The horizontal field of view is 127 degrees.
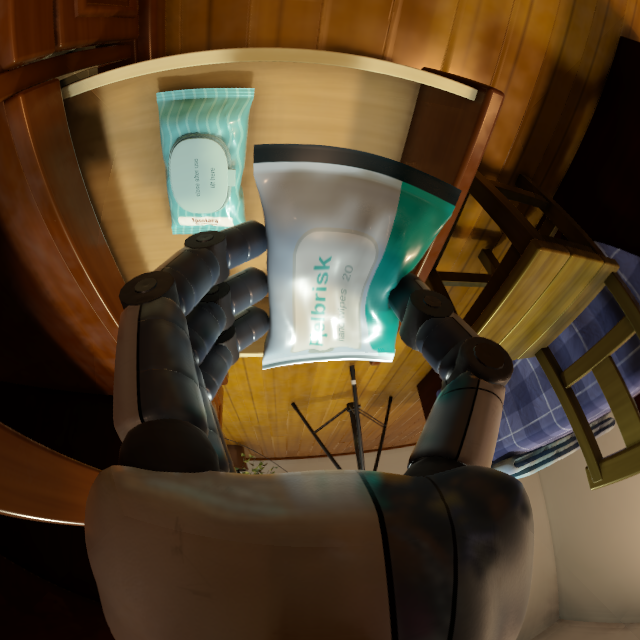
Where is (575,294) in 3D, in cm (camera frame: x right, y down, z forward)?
(36.0, -3.6, 29.4)

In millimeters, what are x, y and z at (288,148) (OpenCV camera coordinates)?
(-12, -66, 97)

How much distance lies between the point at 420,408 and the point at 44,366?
158.6cm

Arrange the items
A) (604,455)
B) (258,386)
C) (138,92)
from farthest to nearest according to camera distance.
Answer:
(604,455), (258,386), (138,92)

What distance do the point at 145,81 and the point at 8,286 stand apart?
0.278 m

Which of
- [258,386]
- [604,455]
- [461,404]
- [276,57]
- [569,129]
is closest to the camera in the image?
[461,404]

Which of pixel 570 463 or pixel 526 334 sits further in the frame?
pixel 570 463

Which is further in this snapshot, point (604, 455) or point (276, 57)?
point (604, 455)

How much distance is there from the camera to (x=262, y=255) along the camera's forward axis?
454 millimetres

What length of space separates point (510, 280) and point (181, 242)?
45.9 centimetres

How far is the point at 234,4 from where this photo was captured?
0.630ft

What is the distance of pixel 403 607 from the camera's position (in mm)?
18

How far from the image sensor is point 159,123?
23.5cm

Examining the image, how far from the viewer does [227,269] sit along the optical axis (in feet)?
0.345

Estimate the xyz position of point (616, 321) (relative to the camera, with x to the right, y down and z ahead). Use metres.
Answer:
(0.527, 0.003, 0.320)

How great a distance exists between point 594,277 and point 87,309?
62.4cm

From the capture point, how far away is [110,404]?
1.289 feet

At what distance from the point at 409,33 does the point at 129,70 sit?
1.146 feet

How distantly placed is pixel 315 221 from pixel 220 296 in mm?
47

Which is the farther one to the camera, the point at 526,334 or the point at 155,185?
the point at 526,334

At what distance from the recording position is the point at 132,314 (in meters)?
0.062

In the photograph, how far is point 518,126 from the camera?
0.341 meters

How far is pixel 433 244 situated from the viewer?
0.290 meters
